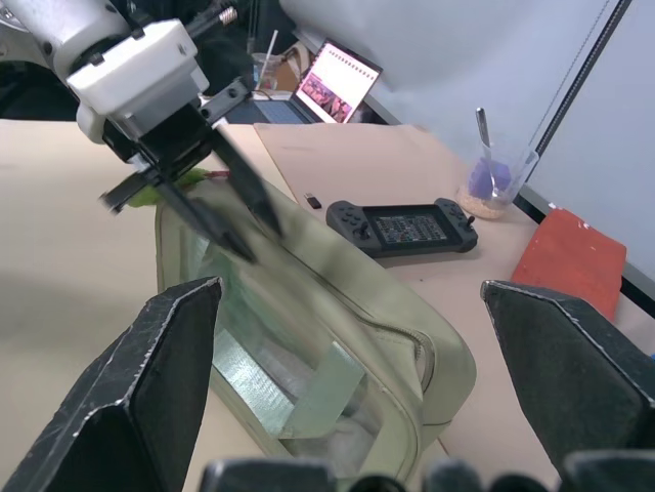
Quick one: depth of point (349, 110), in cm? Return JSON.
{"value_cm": 106.0}
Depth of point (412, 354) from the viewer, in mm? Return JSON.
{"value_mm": 200}
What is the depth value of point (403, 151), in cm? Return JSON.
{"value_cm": 78.7}
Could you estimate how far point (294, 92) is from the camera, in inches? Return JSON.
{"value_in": 48.6}
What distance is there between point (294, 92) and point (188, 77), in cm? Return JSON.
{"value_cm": 112.9}
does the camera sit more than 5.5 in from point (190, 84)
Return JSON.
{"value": true}
